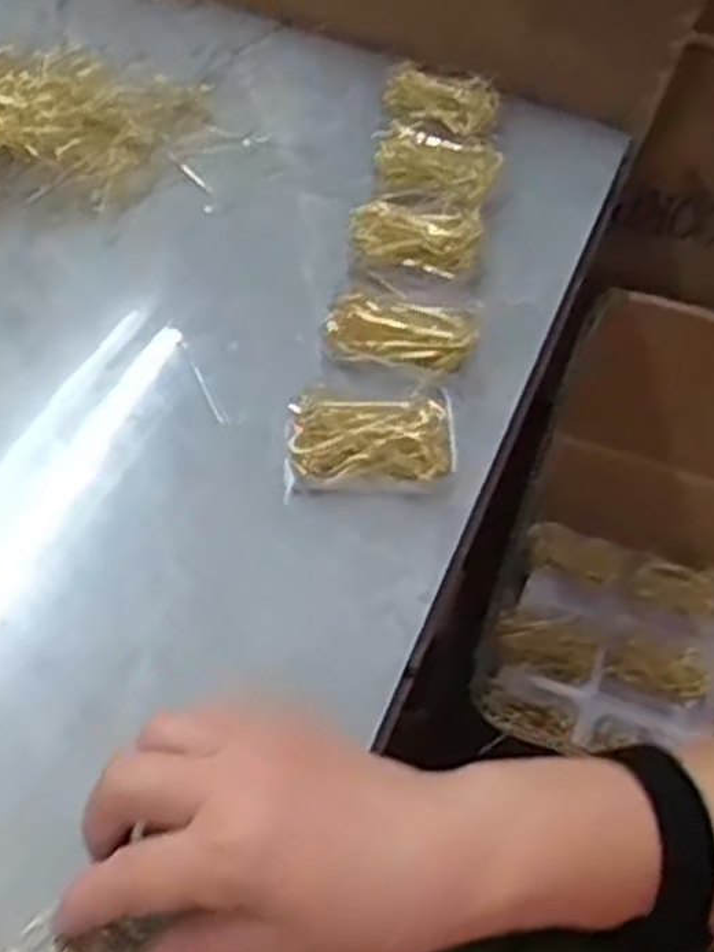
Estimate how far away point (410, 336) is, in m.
0.539
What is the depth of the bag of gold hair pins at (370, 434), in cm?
49.6
